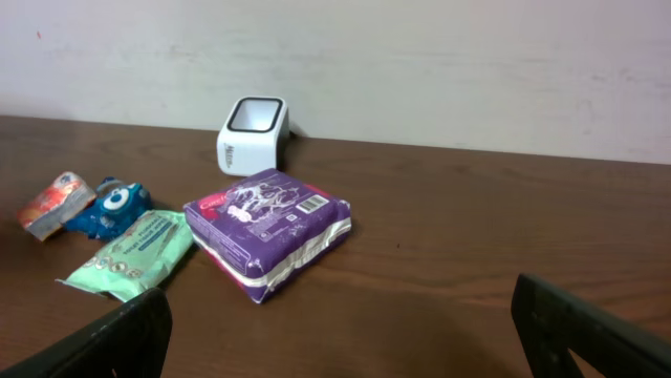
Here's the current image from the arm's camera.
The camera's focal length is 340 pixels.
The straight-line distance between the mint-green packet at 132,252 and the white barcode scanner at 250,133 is 21.9 centimetres.
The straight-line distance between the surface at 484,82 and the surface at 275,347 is 47.9 centimetres.
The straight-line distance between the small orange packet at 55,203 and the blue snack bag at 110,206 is 8.4 centimetres.
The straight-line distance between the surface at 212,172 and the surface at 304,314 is 30.0 centimetres.
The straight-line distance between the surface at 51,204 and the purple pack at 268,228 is 26.3 centimetres.
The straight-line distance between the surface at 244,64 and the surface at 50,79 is 41.1 centimetres.
